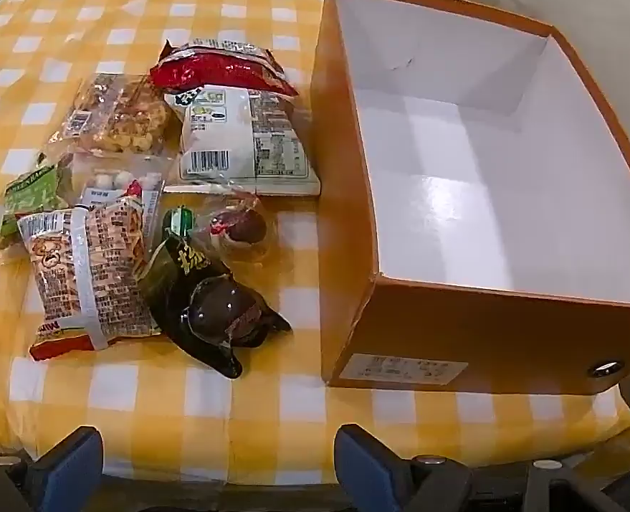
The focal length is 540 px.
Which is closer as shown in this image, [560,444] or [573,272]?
[560,444]

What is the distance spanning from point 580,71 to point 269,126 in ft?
0.859

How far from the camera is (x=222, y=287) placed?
31.6 centimetres

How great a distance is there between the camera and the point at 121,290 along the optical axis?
0.969 ft

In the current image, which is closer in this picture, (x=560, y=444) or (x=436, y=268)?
(x=560, y=444)

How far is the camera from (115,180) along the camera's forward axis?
0.365 m

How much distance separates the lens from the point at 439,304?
0.243 meters

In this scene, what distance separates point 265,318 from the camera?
0.328 meters

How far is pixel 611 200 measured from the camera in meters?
0.352

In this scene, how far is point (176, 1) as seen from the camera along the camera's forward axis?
549mm

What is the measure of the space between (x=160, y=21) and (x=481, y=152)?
1.153ft

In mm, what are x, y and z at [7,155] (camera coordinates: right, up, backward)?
(-247, 88, -380)

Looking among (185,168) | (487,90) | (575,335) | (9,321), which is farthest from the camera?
(487,90)

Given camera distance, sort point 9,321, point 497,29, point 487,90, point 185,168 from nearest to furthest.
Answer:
1. point 9,321
2. point 185,168
3. point 497,29
4. point 487,90

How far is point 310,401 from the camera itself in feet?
1.038

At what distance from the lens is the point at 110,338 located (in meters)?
0.304

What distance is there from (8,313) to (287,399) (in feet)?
0.616

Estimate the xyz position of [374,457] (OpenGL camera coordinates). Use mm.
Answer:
(14, -44, -112)

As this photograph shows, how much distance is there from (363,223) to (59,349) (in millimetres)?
197

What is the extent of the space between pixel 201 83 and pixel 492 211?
0.258 meters

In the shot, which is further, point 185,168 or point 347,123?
point 185,168

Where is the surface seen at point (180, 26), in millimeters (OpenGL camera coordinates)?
(-132, 245, -517)

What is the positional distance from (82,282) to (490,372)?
24.9 centimetres
